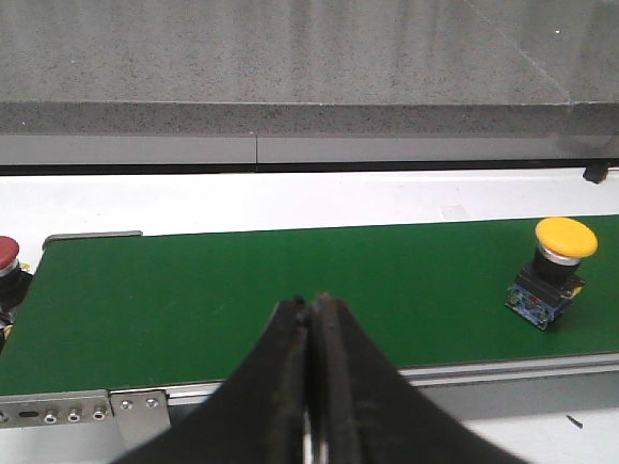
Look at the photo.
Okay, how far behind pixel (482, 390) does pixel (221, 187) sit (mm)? 199
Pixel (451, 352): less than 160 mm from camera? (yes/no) No
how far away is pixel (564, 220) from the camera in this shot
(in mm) 363
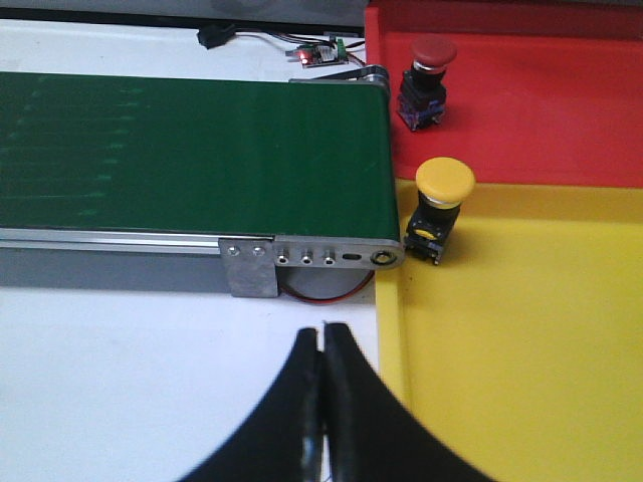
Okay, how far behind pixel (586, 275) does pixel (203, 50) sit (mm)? 163
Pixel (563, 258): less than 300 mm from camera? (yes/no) No
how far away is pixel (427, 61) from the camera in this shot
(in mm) 395
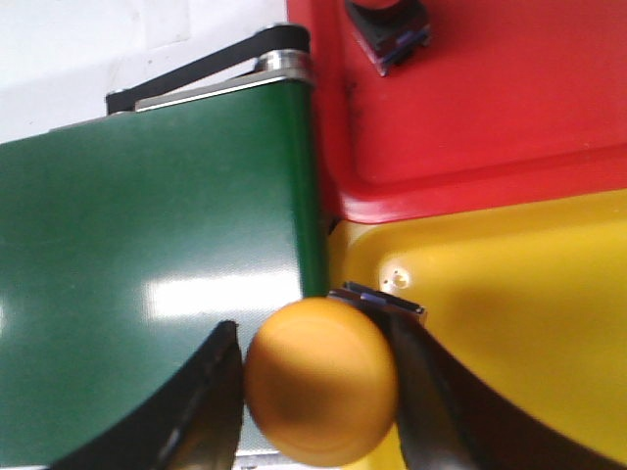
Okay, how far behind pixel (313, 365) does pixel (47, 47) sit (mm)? 222
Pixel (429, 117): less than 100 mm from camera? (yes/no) No
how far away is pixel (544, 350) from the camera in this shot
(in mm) 232
